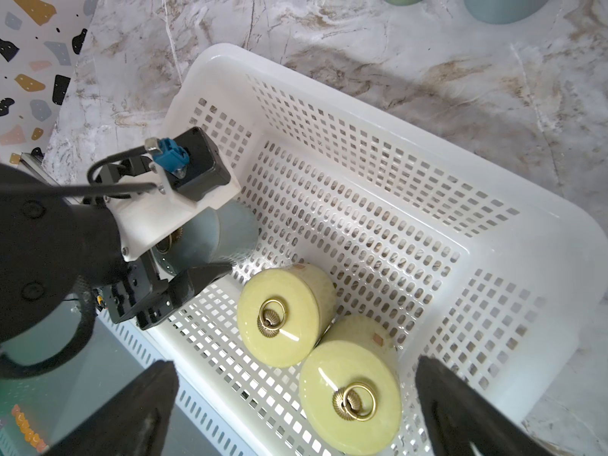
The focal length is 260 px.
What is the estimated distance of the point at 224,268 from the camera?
24.4 centimetres

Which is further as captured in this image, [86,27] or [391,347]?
[86,27]

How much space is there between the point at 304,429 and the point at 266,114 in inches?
11.87

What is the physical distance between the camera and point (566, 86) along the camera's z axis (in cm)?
24.1

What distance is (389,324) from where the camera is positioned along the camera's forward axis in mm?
277

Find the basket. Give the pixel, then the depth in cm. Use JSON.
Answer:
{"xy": [411, 138], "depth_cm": 18.2}

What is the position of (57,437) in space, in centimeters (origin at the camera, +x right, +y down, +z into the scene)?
(-44.2, 34.9, 44.6)

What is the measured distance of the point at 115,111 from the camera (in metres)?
0.430

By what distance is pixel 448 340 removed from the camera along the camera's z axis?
0.770 ft

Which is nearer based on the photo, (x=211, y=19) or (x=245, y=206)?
(x=245, y=206)

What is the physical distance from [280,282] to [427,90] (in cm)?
24.4

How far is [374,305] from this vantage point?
0.933 feet

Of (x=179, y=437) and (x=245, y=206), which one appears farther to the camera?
(x=179, y=437)

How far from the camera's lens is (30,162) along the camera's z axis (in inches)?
19.94

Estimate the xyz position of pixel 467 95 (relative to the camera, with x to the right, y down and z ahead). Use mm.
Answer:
(167, -126, 265)

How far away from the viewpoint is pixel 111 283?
0.614 ft

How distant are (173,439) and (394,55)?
1.822 ft

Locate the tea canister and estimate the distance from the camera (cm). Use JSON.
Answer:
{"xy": [224, 233], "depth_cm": 25.0}

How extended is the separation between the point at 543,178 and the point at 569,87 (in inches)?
3.13
